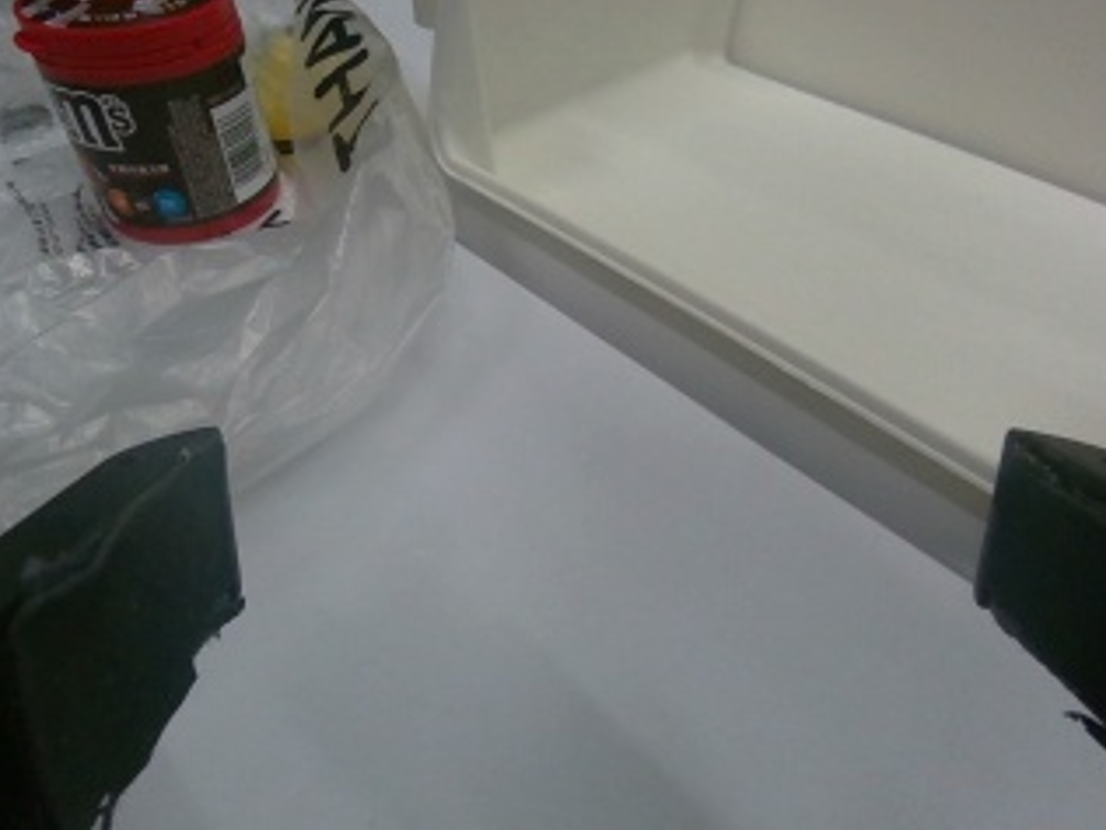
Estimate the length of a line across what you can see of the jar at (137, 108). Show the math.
Physical span ≈ 5.8 cm
Opposite edges: (65, 127), (245, 80)
Span in the image = √((245 − 65)² + (127 − 80)²) = 186 px
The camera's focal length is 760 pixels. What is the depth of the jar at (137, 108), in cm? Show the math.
Distance from the camera = focal length × physical span ÷ span in the image = 760 × 5.8 ÷ 186 = 23.7 cm
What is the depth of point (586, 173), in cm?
30.4
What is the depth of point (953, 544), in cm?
18.9
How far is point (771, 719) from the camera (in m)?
0.16
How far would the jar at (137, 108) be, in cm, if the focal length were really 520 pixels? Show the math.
Distance from the camera = focal length × physical span ÷ span in the image = 520 × 5.8 ÷ 186 = 16.2 cm
